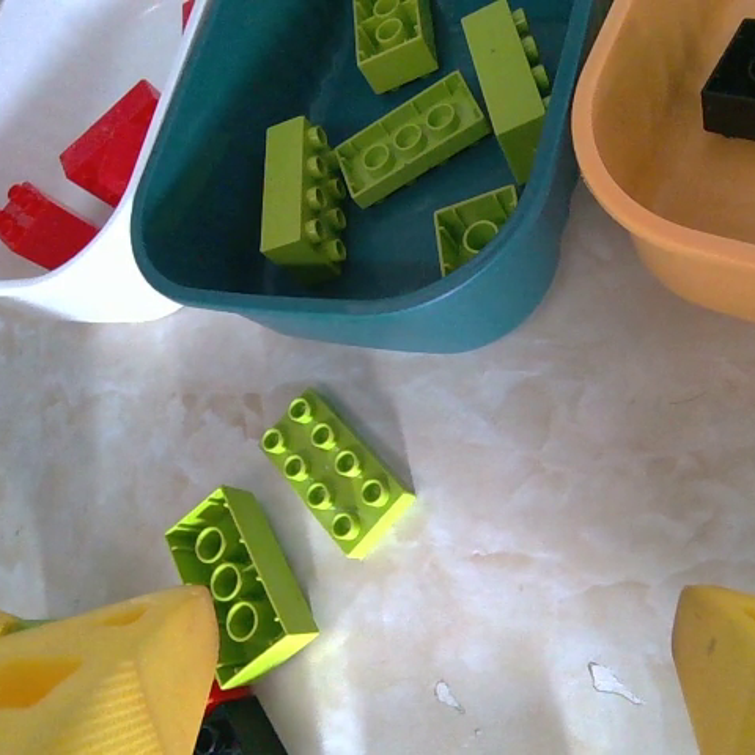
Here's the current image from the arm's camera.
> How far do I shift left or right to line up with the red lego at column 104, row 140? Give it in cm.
left by 17.1
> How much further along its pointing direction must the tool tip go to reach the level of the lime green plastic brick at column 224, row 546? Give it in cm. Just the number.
10.9
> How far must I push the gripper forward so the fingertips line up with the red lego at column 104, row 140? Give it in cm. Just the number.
26.6
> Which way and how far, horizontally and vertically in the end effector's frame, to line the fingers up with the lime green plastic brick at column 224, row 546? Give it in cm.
left by 8.0 and down by 7.9
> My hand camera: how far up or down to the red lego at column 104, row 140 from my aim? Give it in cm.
up by 4.8
